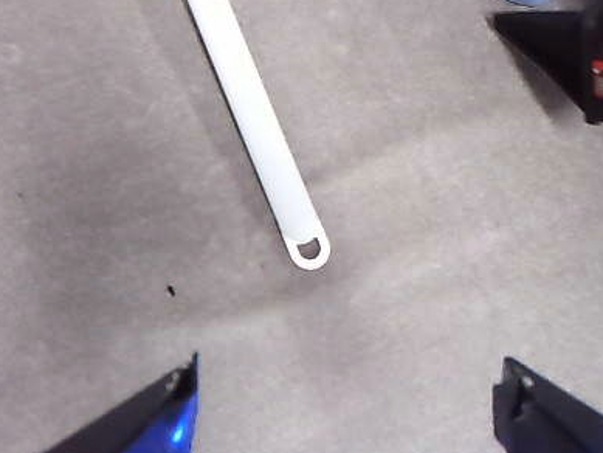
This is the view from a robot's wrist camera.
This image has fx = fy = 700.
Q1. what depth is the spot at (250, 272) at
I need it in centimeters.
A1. It's 32.8 cm away.

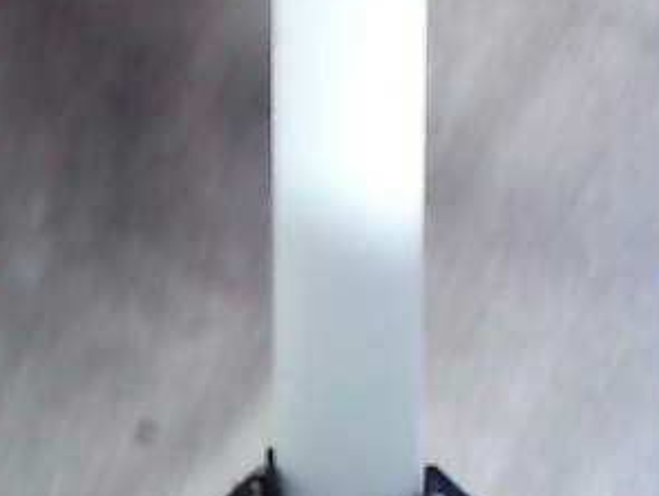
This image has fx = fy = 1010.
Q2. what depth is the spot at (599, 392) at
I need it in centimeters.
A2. It's 23.9 cm away.

